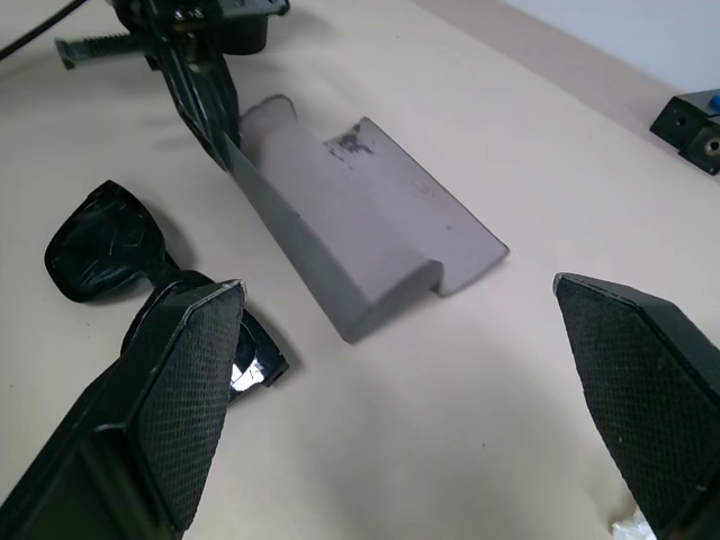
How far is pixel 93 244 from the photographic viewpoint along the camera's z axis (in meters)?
0.214

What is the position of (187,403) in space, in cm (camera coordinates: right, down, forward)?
(-2.6, 2.1, 7.0)

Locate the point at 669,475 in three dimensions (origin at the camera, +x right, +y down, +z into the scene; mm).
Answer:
(46, 30, 64)

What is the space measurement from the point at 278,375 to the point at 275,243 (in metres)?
0.091

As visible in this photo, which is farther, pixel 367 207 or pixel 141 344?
pixel 367 207

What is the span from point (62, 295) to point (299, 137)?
7.58 inches

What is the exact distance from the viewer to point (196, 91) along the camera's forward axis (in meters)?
0.240

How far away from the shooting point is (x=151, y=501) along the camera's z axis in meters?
0.061

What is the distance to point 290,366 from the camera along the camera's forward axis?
0.681 ft

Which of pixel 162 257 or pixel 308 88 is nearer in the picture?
pixel 162 257

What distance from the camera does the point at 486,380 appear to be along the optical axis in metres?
0.217

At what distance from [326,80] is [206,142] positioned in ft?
0.645

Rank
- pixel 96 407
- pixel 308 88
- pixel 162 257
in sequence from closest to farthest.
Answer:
pixel 96 407, pixel 162 257, pixel 308 88

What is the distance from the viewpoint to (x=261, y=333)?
7.58 inches

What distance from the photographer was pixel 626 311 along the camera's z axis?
0.075 m

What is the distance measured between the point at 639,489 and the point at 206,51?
0.268 metres

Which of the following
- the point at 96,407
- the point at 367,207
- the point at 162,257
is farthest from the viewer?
the point at 367,207

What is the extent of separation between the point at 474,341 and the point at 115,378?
19.8 cm

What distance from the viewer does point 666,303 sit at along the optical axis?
0.073m

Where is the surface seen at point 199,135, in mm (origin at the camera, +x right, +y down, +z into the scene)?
(-87, -75, 249)

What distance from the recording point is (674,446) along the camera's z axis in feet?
0.208

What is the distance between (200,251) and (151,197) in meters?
0.054

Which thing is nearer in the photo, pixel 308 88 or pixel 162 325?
pixel 162 325
